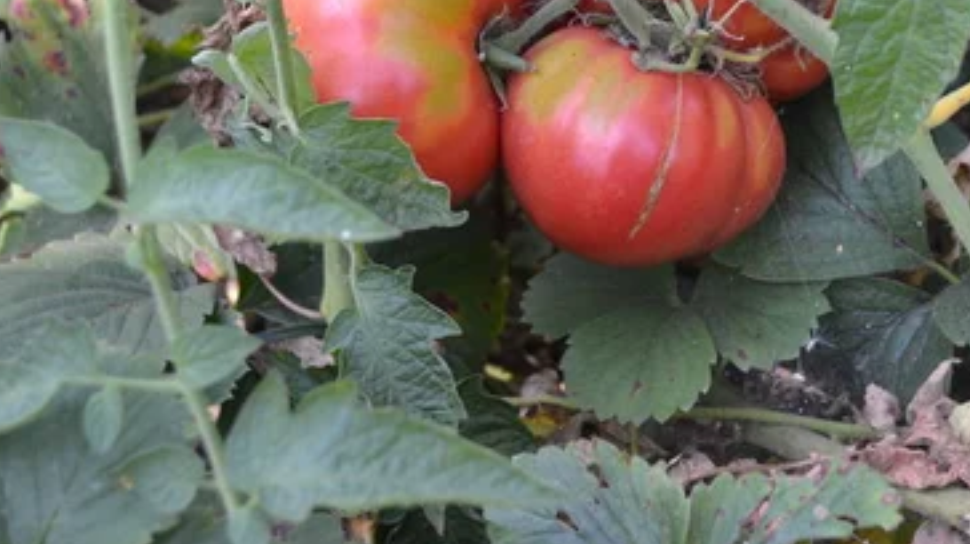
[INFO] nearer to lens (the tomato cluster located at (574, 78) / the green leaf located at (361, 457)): The green leaf
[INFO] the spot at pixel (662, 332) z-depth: 73.4cm
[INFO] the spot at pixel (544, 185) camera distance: 71.6cm
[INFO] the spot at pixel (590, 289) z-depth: 75.7cm
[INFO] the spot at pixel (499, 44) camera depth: 73.2cm
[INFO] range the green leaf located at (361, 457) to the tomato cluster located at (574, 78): 19.9cm
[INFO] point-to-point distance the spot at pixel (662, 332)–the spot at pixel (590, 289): 3.3cm
